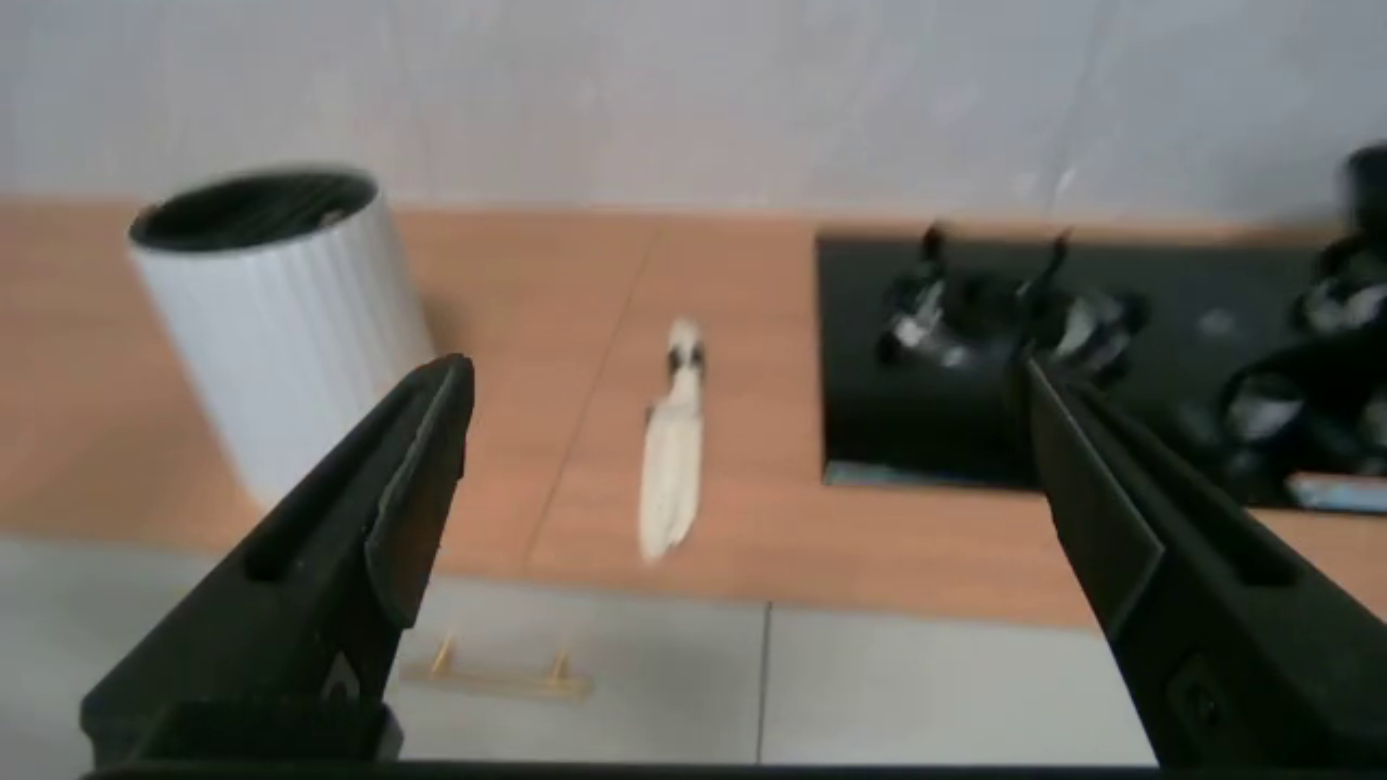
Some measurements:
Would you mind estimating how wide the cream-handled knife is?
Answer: about 1.6 inches
